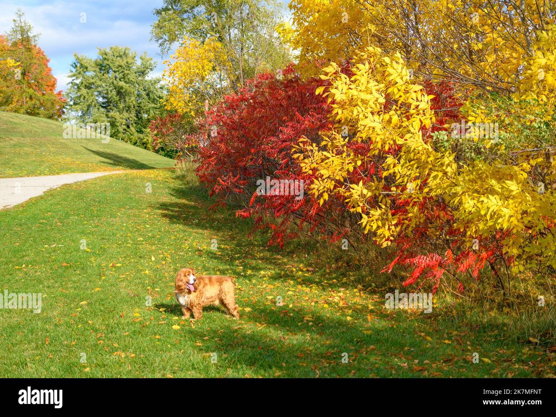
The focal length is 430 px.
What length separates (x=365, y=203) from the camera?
19.4ft

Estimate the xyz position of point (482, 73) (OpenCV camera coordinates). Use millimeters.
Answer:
(2996, -1971, 6291)

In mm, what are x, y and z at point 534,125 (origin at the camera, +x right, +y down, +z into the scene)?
(2417, -782, 4040)

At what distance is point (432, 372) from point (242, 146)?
7.28 meters

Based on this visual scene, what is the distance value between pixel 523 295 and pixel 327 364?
343 centimetres

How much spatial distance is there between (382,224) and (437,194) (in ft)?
2.97

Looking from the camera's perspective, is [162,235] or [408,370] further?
[162,235]

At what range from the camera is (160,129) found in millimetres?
22388

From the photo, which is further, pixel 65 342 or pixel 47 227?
pixel 47 227

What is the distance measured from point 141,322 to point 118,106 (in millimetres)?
45824

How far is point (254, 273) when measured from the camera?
8.71 m

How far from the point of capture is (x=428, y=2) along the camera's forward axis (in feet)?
21.7

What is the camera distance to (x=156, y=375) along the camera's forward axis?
4.28 m

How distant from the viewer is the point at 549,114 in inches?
165

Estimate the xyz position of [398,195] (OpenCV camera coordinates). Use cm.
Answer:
(170, -19, 606)

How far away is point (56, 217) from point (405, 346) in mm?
10427

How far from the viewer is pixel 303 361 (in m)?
4.69

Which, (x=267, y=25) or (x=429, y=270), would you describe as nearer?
(x=429, y=270)

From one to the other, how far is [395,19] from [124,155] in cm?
2978

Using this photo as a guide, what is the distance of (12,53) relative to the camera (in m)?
37.2

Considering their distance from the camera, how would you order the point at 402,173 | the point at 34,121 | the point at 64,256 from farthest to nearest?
1. the point at 34,121
2. the point at 64,256
3. the point at 402,173

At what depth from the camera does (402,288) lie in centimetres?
731
